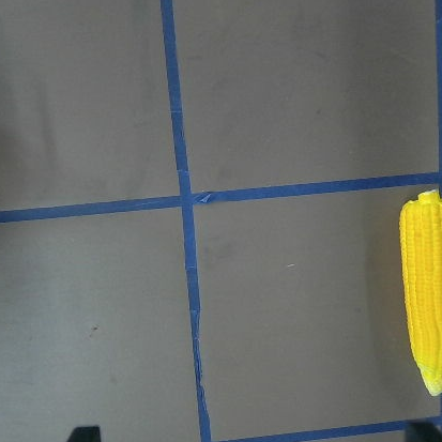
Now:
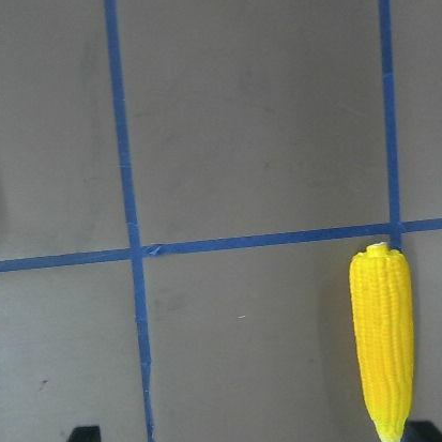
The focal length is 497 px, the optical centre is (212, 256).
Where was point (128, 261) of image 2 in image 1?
[179, 209]
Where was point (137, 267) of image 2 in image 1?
[187, 214]
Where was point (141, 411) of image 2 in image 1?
[190, 358]
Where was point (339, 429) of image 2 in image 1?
[384, 377]
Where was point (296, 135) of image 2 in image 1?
[349, 81]
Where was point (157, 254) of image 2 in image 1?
[208, 201]
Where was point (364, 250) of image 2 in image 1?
[415, 198]
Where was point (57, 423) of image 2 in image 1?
[106, 370]
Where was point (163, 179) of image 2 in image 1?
[214, 125]
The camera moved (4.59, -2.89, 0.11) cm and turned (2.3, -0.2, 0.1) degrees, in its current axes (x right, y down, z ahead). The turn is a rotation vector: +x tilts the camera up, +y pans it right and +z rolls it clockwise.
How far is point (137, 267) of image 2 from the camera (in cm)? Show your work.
In image 1: (187, 214)
Lens distortion: small
With the camera's turn undone = (187, 214) rotated by (-2.3, 0.2, -0.1) degrees = (189, 234)
Shift in x = 189 − 137 = 52 px
Pixels from centre = 189 − 212 = -23 px
Depth = (focal length × move right − pixels from centre × move ahead) / shift = (497 × 4.59 − (-23) × 0.11) / 52 = (2281.23 − (-2.53)) / 52 = 2283.76 / 52 = 43.9 cm
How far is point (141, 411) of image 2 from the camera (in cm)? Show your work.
In image 1: (190, 358)
Lens distortion: small
With the camera's turn undone = (190, 358) rotated by (-2.3, 0.2, -0.1) degrees = (192, 379)
Shift in x = 192 − 141 = 51 px
Pixels from centre = 192 − 212 = -20 px
Depth = (focal length × move right − pixels from centre × move ahead) / shift = (497 × 4.59 − (-20) × 0.11) / 51 = (2281.23 − (-2.2)) / 51 = 2283.43 / 51 = 44.8 cm
